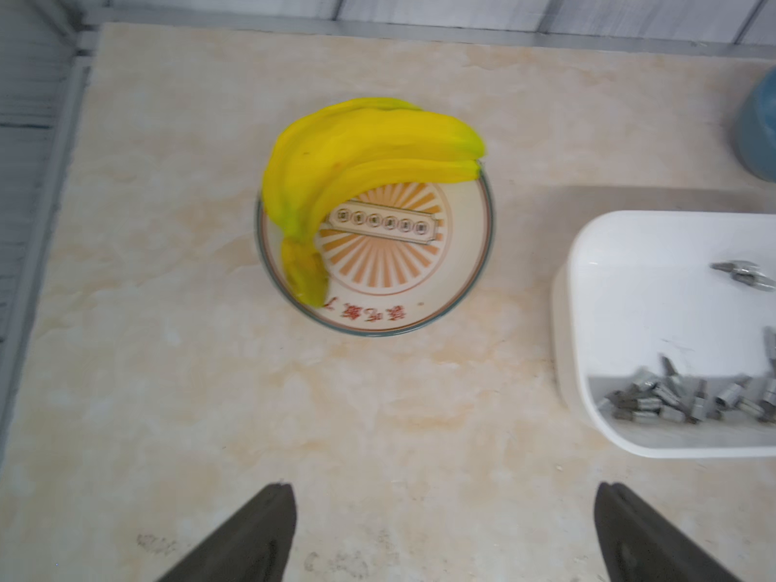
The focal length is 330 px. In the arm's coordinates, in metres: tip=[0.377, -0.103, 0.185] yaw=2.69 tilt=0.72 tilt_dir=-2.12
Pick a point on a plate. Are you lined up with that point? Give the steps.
Plate: pixel (462, 282)
Going straight down, the gripper lands at: (412, 425)
Offset right in the picture ≈ 0.039 m
Offset up in the picture ≈ 0.107 m
Picture right, in the arm's axes = (cos(yaw), sin(yaw)) = (cos(2.69), sin(2.69)) = (-0.900, 0.436)
Picture up, in the arm's axes = (-sin(yaw), cos(yaw)) = (-0.436, -0.900)
Move = offset right * picture right + offset up * picture up = 0.039 * (-0.900, 0.436) + 0.107 * (-0.436, -0.900) = (-0.082, -0.079) m
Goal = tip + move = (0.377, -0.103) + (-0.082, -0.079) = (0.295, -0.182) m
Length of the move = sqrt((-0.082)^2 + (-0.079)^2) = 0.114 m
Lined up (within 0.02 m)? 0.114 >= 0.02, so no
